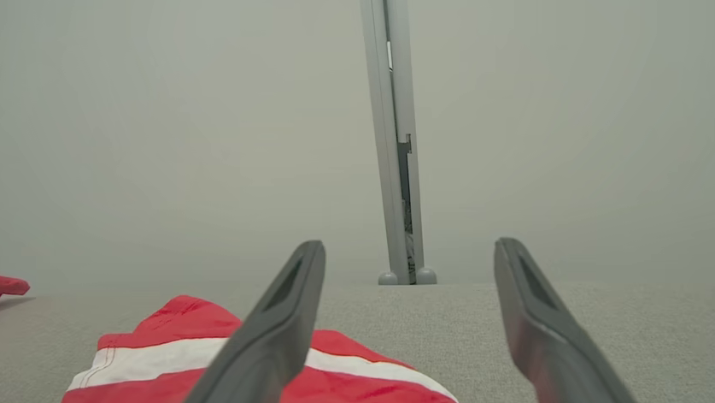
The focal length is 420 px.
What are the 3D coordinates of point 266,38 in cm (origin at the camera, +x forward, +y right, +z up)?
(72.5, -14.8, 26.8)

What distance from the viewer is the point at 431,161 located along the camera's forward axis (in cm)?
73.9

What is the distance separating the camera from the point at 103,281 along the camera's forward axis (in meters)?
0.93

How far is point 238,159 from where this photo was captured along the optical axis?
79.4 cm

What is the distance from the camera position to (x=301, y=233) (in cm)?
80.9

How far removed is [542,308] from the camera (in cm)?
7.8

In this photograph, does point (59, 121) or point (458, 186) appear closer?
point (458, 186)

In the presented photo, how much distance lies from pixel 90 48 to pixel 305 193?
450 mm

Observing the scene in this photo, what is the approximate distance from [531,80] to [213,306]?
0.57 metres

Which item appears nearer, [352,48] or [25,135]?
[352,48]

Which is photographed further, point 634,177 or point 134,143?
point 134,143

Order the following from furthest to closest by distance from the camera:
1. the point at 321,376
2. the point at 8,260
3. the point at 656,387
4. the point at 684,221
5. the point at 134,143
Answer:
the point at 8,260 → the point at 134,143 → the point at 684,221 → the point at 656,387 → the point at 321,376

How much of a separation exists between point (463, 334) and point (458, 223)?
40.1 cm

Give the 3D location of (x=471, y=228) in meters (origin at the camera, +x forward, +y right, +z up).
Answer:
(0.757, 0.211, -0.051)

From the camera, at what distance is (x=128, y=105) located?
80.5 centimetres

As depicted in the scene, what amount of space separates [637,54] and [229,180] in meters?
0.72

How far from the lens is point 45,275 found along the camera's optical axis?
0.95m

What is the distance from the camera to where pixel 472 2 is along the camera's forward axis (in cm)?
65.3

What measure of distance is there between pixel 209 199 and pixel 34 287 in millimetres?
478

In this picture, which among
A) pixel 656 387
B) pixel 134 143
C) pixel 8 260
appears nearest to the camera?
pixel 656 387

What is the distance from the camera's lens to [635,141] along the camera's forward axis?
0.65 m

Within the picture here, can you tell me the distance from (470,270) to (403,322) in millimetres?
406

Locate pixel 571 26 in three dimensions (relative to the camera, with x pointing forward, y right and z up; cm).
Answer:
(62.9, 33.3, 27.2)
